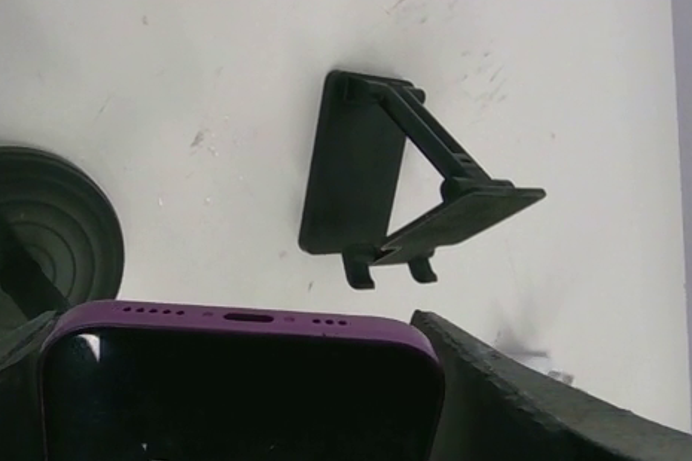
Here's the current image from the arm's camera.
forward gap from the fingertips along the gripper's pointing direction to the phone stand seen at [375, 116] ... 24.2cm.
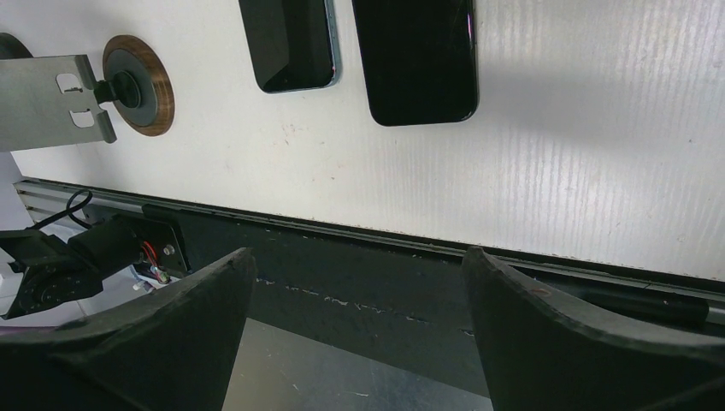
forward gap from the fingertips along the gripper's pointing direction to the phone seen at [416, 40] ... 13.5cm.
